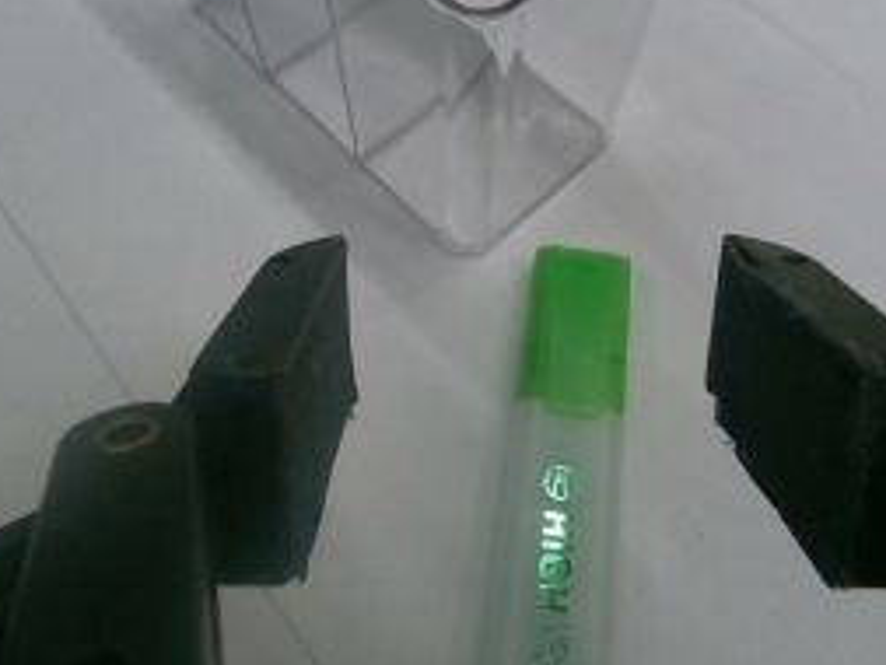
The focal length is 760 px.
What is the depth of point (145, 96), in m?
0.220
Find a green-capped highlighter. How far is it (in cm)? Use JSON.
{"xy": [551, 610], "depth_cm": 14.5}
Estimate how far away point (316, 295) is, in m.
0.088
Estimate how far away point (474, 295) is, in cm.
19.1
